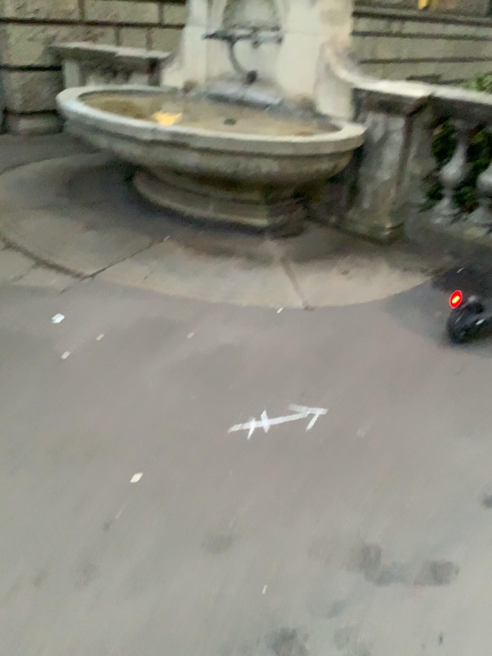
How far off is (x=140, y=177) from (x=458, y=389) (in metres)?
3.23

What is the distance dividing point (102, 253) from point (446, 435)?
2562mm

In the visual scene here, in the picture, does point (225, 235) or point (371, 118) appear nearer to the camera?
point (371, 118)

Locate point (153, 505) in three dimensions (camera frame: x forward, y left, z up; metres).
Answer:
(1.80, 0.30, -0.61)

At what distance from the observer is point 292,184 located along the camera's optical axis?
3785mm

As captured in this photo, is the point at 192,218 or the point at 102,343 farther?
the point at 192,218

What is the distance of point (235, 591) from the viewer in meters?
1.54

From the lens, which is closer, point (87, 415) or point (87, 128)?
point (87, 415)

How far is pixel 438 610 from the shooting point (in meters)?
1.53

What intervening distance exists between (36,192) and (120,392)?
10.8ft

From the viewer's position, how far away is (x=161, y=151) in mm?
3623

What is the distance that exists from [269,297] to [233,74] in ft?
8.22

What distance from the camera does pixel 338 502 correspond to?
1.88 m

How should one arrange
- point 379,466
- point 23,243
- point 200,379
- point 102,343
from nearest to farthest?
point 379,466, point 200,379, point 102,343, point 23,243

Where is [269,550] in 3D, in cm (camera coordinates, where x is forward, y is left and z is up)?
(168, -7, -71)

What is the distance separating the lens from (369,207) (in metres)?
4.13

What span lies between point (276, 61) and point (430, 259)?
197 cm

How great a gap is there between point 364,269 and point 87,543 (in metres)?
2.71

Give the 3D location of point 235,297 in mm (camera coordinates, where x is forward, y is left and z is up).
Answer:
(3275, 56, 143)

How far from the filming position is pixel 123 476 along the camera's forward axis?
6.26ft

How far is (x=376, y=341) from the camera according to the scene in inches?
115

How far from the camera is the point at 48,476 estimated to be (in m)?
1.88

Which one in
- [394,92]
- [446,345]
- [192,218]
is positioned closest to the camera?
[446,345]
